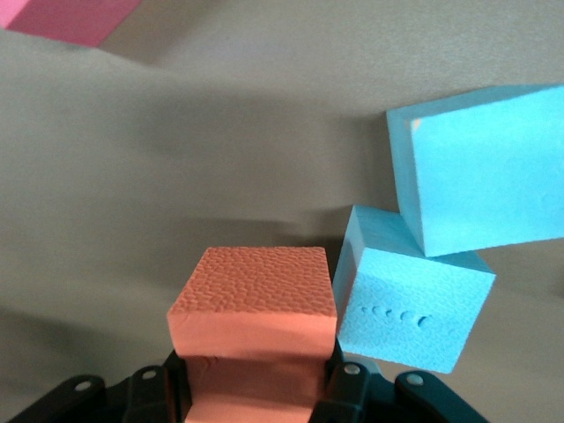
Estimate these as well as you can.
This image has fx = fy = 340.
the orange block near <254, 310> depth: 0.116 meters
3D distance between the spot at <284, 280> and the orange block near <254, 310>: 0.023 meters
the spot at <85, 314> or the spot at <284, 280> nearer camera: the spot at <284, 280>
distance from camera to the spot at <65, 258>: 0.245 meters
